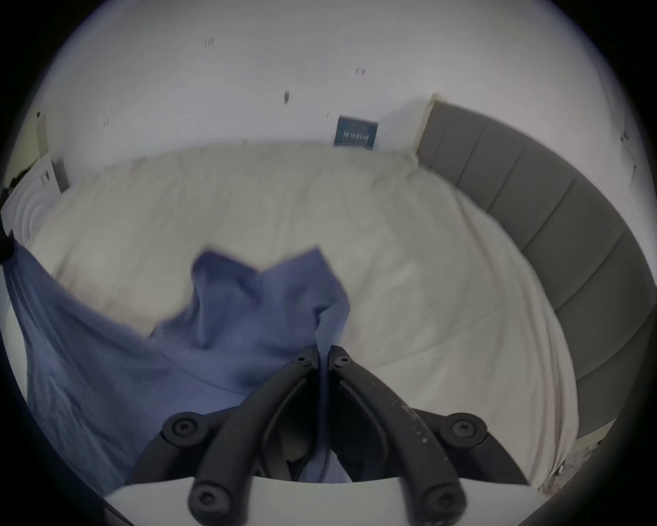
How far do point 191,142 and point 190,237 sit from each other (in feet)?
2.38

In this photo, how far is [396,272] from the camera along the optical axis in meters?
0.26

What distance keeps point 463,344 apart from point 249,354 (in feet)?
0.84

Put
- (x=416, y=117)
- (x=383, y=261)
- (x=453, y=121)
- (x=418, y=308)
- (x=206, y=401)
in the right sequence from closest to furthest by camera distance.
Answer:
(x=206, y=401)
(x=418, y=308)
(x=383, y=261)
(x=453, y=121)
(x=416, y=117)

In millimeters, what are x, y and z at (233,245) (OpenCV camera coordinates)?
(-136, -27, 257)

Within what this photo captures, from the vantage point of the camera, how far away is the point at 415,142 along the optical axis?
706 mm

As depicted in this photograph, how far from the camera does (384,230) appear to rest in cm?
32.0

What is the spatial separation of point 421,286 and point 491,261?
20.2 cm

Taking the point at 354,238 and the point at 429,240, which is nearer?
the point at 354,238

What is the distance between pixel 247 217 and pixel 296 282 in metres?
0.16

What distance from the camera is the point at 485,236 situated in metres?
0.34

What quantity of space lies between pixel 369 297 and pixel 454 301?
134mm

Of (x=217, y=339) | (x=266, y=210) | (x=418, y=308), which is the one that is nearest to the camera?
(x=217, y=339)

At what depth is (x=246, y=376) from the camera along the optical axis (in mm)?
146

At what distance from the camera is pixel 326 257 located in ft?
0.87

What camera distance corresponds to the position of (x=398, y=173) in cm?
53.4

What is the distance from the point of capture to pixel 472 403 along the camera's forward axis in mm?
152

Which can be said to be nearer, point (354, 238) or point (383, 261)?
point (383, 261)

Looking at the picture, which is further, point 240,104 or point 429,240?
point 240,104

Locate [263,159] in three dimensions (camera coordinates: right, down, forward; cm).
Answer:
(-18.7, -29.8, 48.9)

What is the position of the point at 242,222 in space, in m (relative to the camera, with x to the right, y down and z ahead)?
(-0.139, -0.067, 0.291)

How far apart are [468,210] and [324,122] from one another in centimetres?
64.7

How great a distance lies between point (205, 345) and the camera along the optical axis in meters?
0.16
